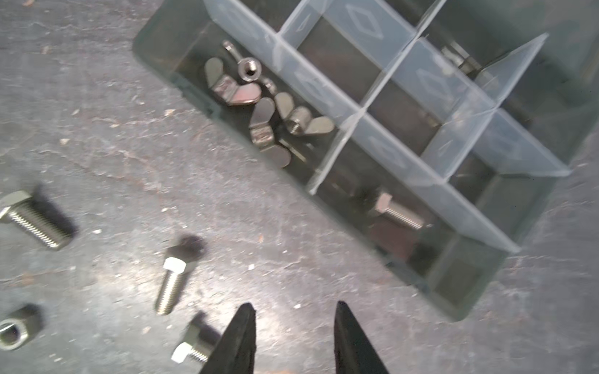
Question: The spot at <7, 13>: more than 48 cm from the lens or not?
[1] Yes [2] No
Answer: 2

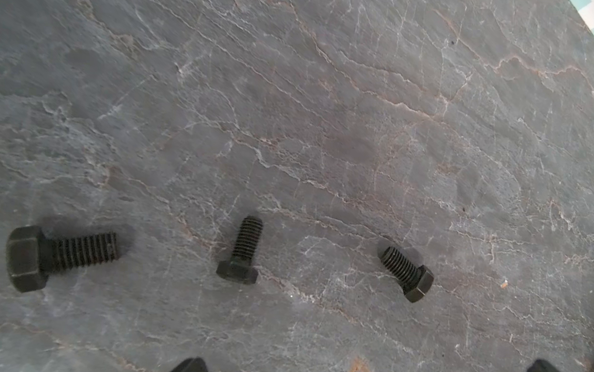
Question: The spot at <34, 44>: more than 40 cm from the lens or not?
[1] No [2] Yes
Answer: 1

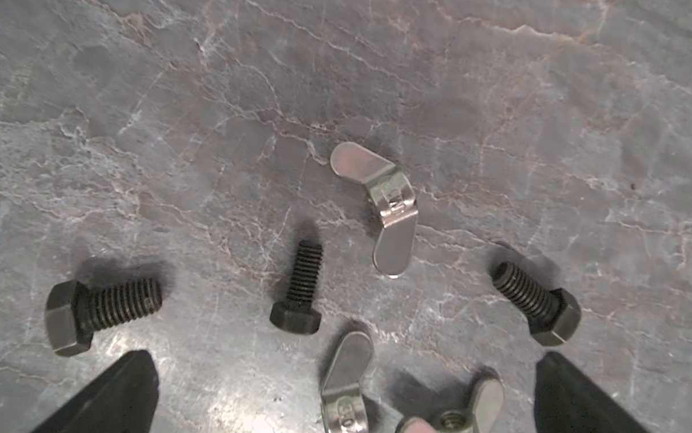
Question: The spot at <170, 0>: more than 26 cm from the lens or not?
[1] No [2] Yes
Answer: 1

